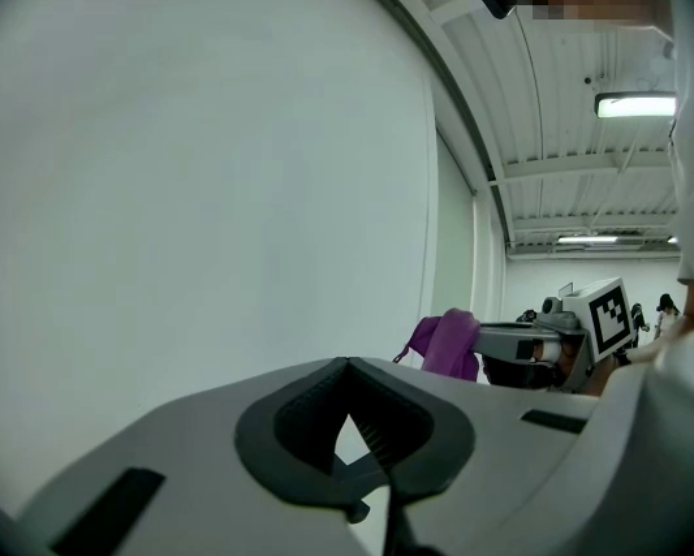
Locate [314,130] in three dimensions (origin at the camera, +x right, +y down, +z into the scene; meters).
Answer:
(-0.065, -0.290, 0.326)

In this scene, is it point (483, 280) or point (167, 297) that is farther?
point (483, 280)

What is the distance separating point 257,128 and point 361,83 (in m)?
0.39

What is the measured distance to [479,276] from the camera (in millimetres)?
1983

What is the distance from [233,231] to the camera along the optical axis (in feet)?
0.82

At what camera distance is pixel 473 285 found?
2.01 m

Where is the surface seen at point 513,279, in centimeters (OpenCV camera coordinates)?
(412.6, 9.3, 403.3)

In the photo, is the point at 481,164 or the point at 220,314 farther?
the point at 481,164

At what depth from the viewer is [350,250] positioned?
0.41 m

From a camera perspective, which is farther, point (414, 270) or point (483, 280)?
point (483, 280)

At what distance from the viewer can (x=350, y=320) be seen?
0.42 m

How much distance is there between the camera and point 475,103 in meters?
1.06

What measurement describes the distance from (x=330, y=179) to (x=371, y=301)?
288mm

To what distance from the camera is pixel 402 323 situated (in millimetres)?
564

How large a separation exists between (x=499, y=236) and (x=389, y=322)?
12.203 ft

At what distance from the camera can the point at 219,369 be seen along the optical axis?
0.24 m

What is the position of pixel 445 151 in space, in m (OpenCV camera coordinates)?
(0.882, -1.107, 1.430)

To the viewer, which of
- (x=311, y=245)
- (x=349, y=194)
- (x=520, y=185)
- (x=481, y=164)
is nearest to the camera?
(x=311, y=245)

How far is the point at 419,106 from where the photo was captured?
0.66 meters

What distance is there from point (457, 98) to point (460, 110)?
0.11 metres

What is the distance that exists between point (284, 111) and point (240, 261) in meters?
0.28

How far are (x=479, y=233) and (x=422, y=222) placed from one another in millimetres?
1971

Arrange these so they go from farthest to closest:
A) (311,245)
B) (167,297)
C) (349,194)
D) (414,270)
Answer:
(414,270) → (349,194) → (311,245) → (167,297)
